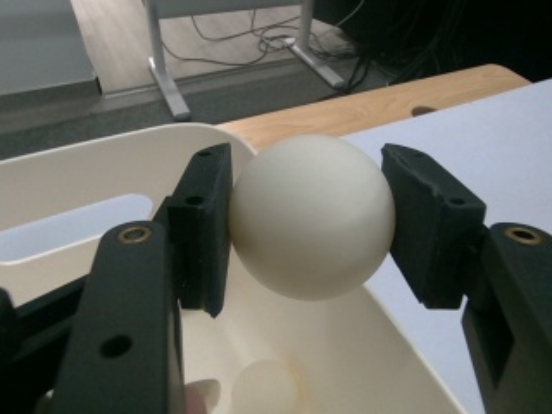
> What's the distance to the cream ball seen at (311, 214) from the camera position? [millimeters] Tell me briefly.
Maybe 94mm.
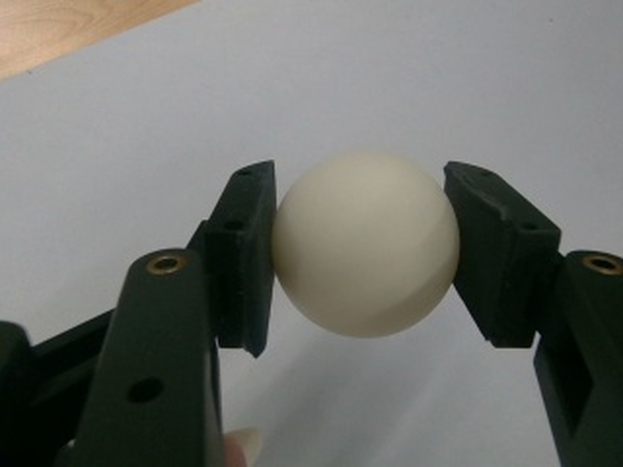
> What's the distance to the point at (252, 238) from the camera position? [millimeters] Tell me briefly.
Maybe 83mm.
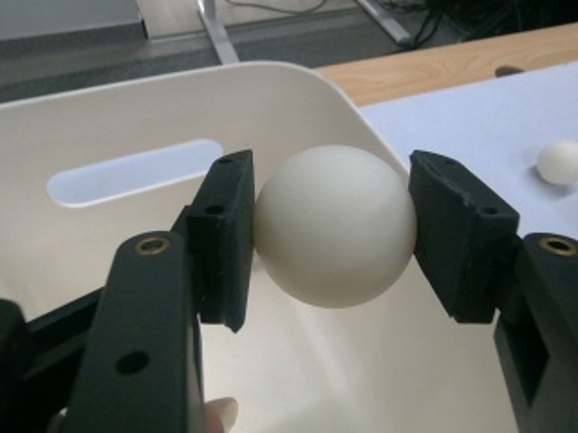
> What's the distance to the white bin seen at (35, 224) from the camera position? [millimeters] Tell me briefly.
Maybe 192mm.
